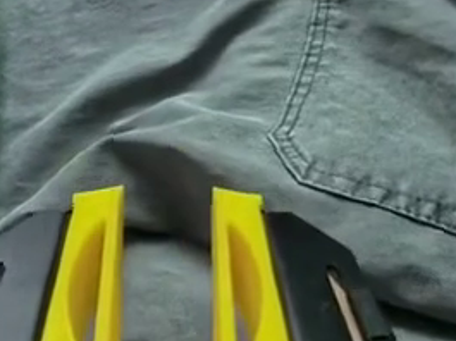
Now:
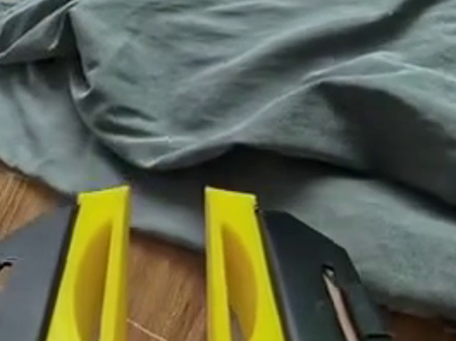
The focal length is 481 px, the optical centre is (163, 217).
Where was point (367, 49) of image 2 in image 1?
[170, 93]
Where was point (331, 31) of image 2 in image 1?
[134, 78]
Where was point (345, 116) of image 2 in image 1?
[135, 175]
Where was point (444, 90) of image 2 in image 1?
[237, 137]
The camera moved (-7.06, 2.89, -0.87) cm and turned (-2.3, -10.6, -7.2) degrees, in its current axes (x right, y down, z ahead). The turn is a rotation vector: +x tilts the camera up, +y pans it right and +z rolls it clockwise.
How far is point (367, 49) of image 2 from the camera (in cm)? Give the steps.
Match in image 1: (170, 93)
Lens distortion: too large to triangulate
Depth ≈ 30.7 cm
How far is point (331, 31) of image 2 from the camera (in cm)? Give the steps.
Match in image 1: (134, 78)
Lens distortion: too large to triangulate
Depth ≈ 32.2 cm
